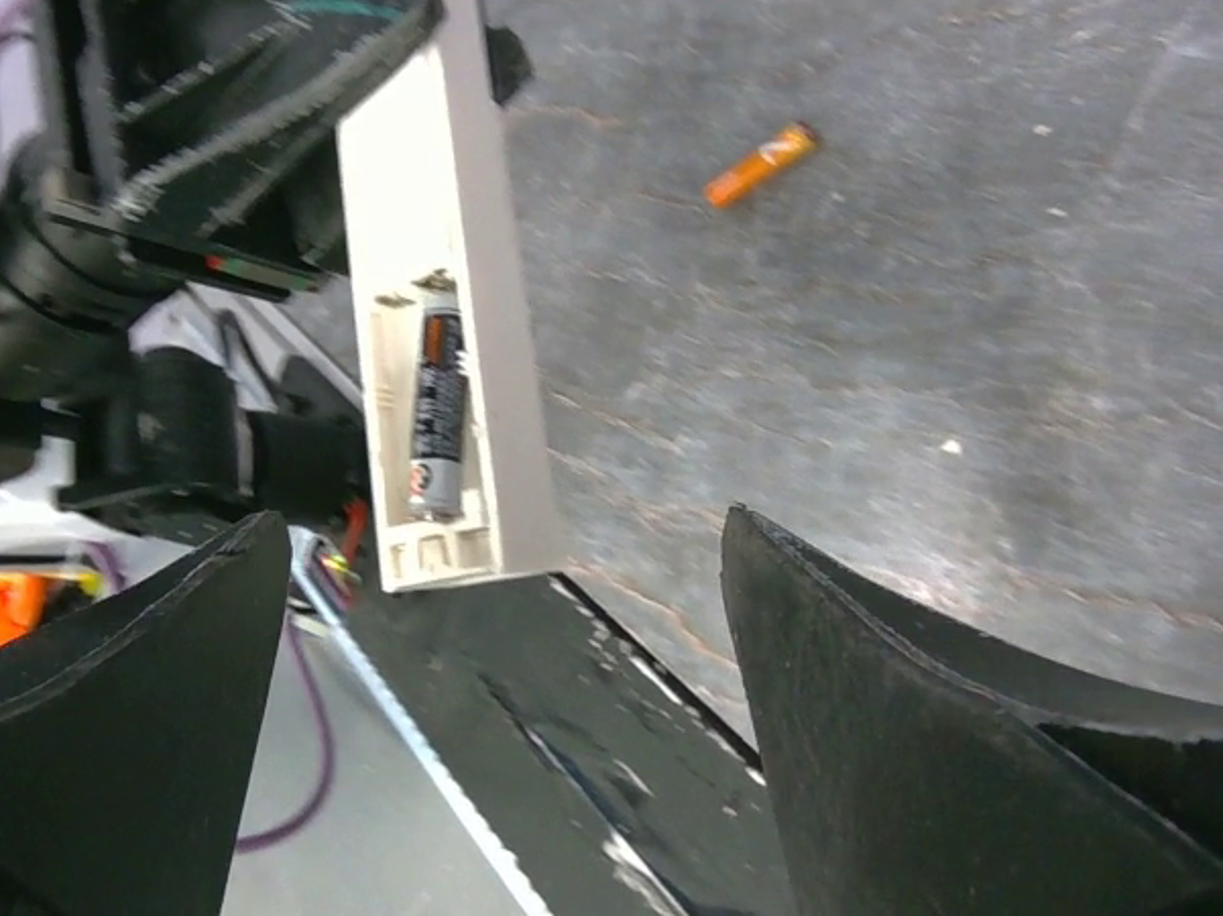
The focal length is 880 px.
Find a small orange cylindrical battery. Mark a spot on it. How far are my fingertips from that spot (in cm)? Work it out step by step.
Where the fingertips would meet: at (502, 531), depth ≈ 14.9 cm
Small orange cylindrical battery: at (792, 143), depth ≈ 31.1 cm
Forward = object depth − fingertip depth = 31.1 − 14.9 = 16.2 cm
Right of the fingertips ≈ 10.1 cm
Down from the fingertips ≈ -11.9 cm
Distance = √(forward² + right² + down²) = √(16.2² + 10.1² + (-11.9)²) = 22.5 cm
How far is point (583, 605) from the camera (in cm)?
37.2
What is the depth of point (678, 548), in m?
0.340
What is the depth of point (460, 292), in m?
0.165
